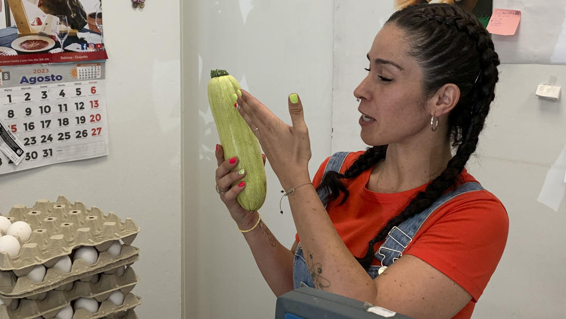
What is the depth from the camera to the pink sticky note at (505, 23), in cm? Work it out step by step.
Edges: (488, 22), (519, 22)
Real span across the view ≈ 9.7 cm
Span in pixels = 519 - 488 = 31 px
Focal length ≈ 690 px
Distance = focal length * real span / span in pixels = 690 * 9.7 / 31 = 215.9 cm
